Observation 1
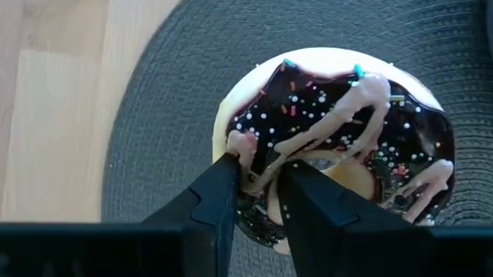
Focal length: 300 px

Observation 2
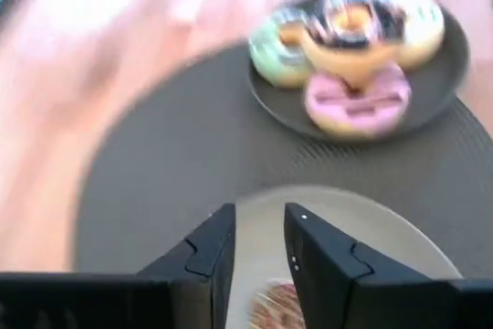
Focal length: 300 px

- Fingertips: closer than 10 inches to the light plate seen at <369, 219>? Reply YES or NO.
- YES
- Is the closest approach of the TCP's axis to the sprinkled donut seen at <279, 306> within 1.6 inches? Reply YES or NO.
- NO
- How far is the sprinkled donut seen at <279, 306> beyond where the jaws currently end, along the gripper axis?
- Around 2.3 inches
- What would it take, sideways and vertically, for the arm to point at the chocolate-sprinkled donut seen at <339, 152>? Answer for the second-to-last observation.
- Right by 0.9 inches; up by 0.6 inches
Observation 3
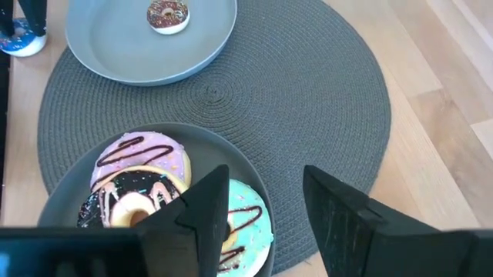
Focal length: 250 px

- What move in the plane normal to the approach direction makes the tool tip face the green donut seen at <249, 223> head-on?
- Left by 0.3 inches; down by 2.6 inches
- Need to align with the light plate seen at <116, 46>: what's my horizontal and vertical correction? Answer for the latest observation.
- Left by 6.3 inches; up by 2.1 inches
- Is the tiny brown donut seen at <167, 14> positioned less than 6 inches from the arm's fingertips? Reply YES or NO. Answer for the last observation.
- NO
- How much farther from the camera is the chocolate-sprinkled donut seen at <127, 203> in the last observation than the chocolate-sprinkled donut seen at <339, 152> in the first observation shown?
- 3.2 inches
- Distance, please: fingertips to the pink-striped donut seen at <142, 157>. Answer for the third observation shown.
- Around 5.4 inches
